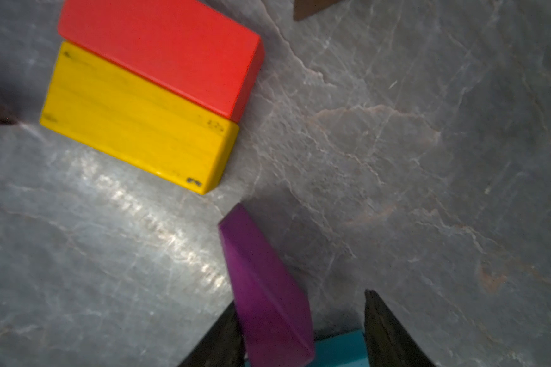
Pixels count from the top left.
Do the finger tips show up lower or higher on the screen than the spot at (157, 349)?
higher
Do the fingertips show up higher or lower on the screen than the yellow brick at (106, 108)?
lower
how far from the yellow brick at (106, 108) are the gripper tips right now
10 cm
